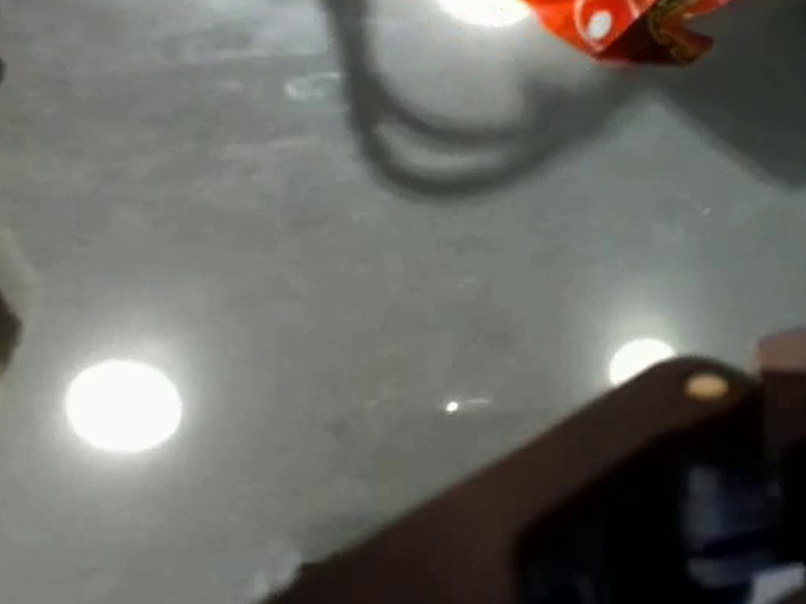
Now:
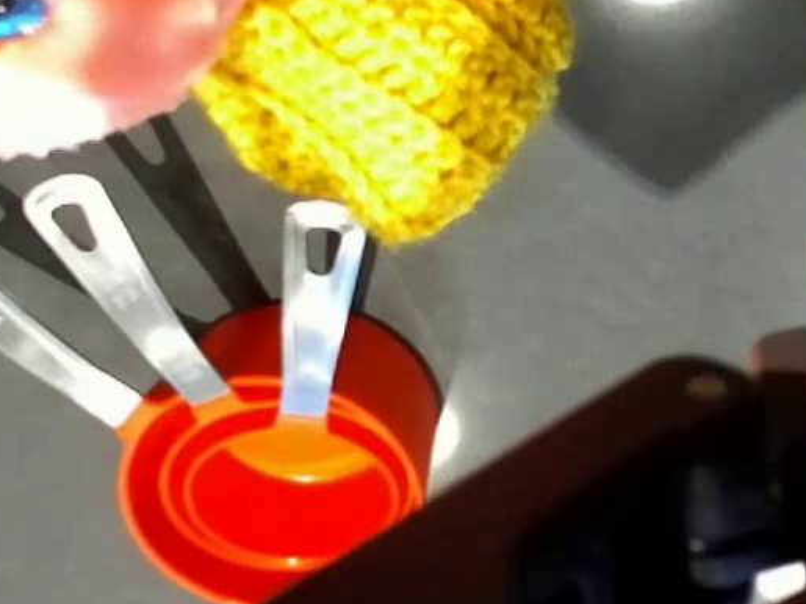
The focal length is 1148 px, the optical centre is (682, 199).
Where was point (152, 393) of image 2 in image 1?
out of view
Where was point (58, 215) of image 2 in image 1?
out of view
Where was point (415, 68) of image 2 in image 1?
out of view
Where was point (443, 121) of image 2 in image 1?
out of view
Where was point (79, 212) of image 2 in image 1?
out of view
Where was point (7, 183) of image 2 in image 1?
out of view
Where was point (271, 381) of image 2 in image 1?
out of view
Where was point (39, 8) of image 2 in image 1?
out of view
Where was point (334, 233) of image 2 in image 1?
out of view
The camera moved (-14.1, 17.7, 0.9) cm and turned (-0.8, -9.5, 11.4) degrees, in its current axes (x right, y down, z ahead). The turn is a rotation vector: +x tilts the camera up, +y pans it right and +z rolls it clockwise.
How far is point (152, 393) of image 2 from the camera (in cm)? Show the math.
Match in image 1: out of view, so can't triangulate
Depth ≈ 32.3 cm
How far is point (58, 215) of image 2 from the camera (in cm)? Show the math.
Match in image 1: out of view, so can't triangulate
Depth ≈ 28.9 cm
